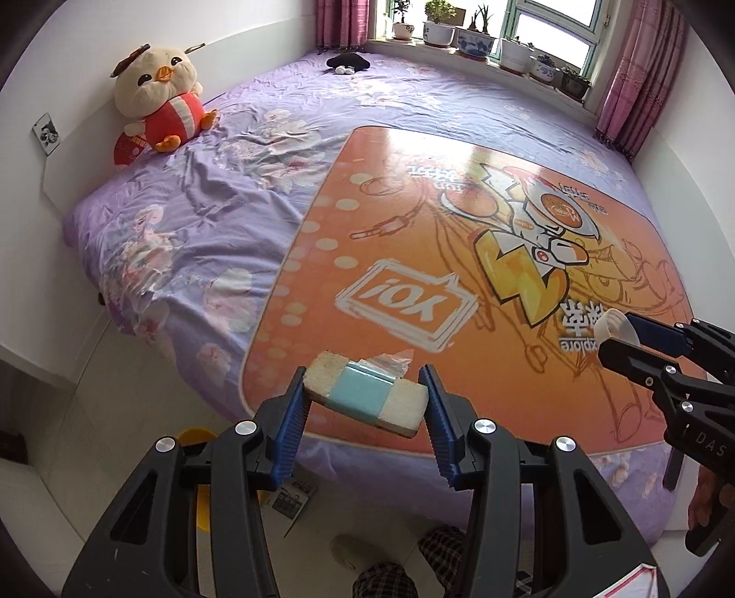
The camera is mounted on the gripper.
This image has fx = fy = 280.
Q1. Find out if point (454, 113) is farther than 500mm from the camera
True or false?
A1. True.

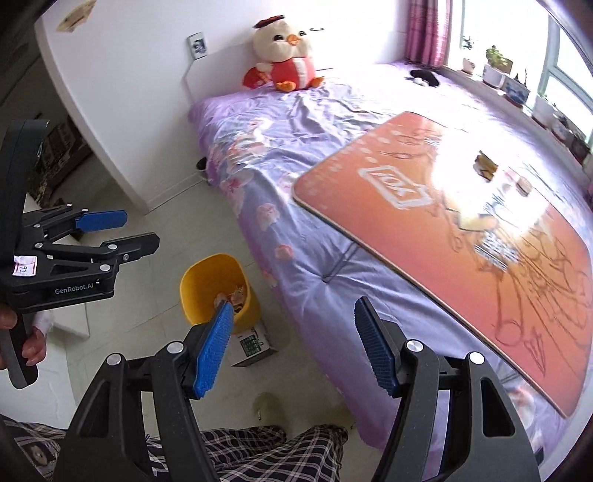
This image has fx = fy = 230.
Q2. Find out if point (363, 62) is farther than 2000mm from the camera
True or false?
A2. False.

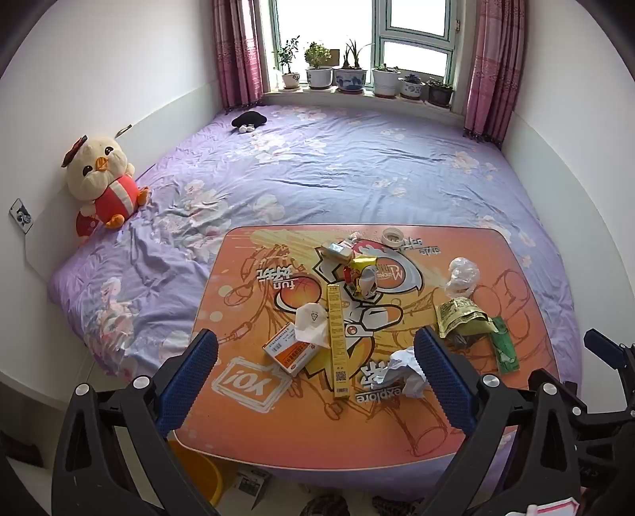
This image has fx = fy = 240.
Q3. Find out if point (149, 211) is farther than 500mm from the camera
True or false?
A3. True.

